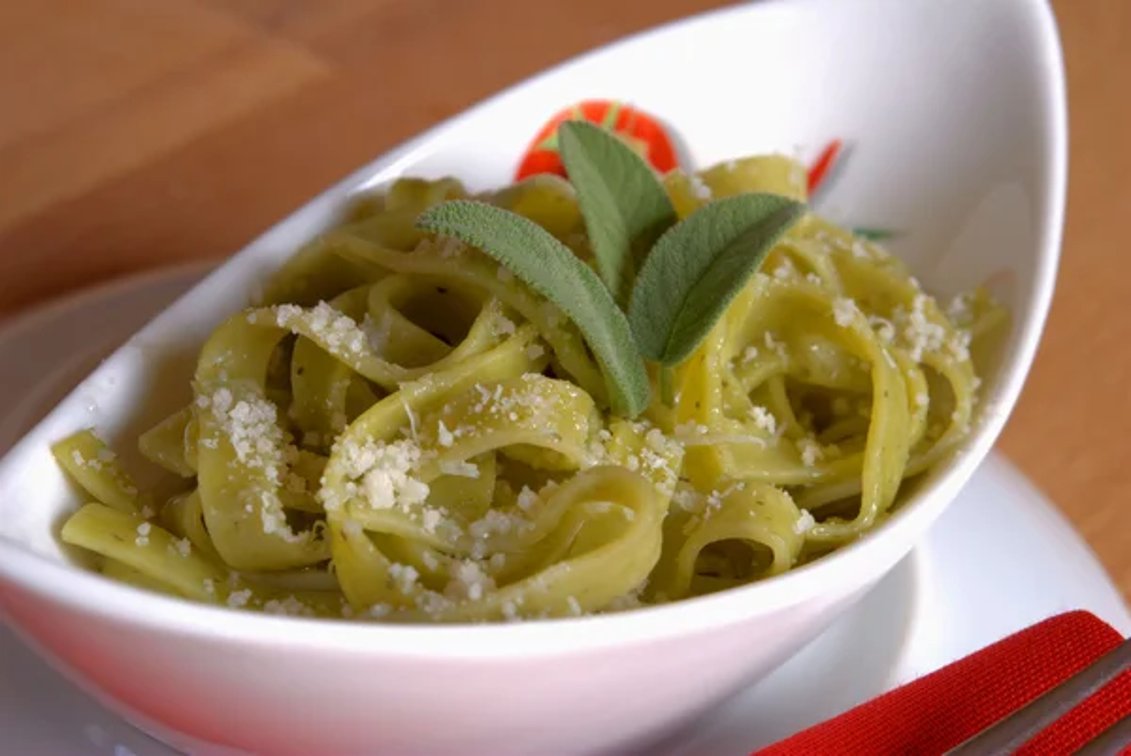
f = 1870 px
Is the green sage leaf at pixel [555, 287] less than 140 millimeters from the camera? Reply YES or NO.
NO
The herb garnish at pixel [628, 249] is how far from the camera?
356 millimeters
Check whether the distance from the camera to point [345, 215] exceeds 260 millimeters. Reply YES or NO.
YES
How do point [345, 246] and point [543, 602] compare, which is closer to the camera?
point [543, 602]
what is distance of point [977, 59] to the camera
429 millimeters
